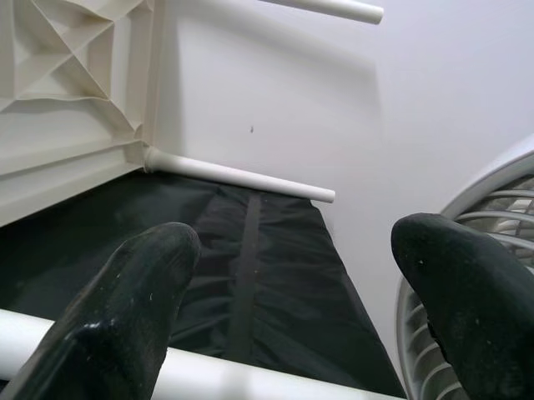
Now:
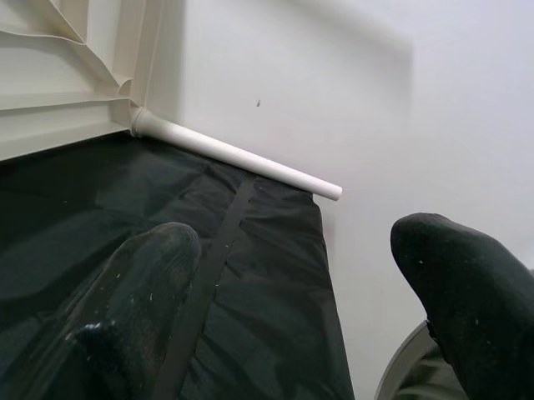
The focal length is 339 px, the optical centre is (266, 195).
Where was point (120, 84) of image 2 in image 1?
[135, 129]
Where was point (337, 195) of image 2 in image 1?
[331, 198]
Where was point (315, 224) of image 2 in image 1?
[318, 222]
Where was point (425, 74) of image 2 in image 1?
[389, 84]
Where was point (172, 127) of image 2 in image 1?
[179, 159]
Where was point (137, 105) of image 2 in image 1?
[147, 145]
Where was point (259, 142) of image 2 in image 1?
[257, 161]
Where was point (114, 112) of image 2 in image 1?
[128, 153]
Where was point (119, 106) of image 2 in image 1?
[133, 148]
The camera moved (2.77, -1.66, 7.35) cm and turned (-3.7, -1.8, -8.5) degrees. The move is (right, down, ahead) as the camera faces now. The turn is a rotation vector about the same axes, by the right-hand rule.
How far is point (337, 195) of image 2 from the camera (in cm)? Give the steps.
Match in image 1: (331, 198)
Lens distortion: small
Without the rotation = (331, 198) rotated by (3.7, 1.8, 8.5) degrees = (343, 187)
Disparity in y = 187 - 195 = -8 px, too small to triangulate
Estimated depth ≈ 55.2 cm
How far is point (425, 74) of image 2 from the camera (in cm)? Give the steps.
Match in image 1: (389, 84)
Lens distortion: small
Without the rotation = (389, 84) rotated by (3.7, 1.8, 8.5) degrees = (421, 79)
Disparity in y = 79 - 74 = 5 px, too small to triangulate
Estimated depth ≈ 54.1 cm
